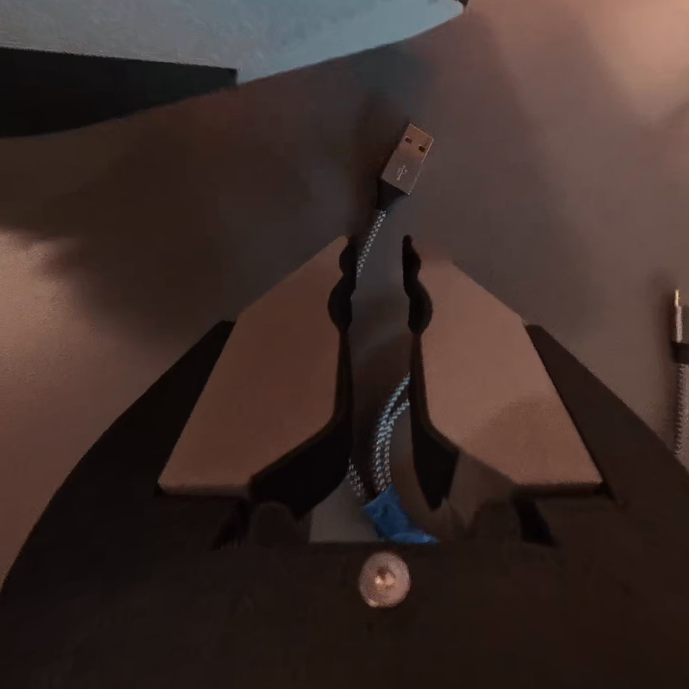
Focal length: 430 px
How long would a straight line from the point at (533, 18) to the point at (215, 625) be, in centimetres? 23.4
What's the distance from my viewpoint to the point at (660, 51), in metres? 0.175
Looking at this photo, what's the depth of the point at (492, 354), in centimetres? 8.6
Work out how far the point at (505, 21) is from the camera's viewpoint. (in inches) 6.6
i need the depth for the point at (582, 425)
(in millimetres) 73
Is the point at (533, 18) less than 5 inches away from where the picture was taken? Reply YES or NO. NO
